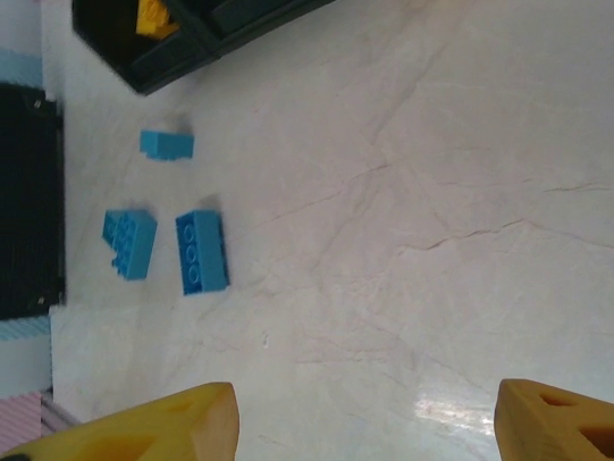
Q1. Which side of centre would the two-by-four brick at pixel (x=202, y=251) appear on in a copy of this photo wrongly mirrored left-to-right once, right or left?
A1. right

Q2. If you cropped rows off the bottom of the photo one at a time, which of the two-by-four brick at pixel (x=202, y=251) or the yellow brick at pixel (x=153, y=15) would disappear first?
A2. the two-by-four brick

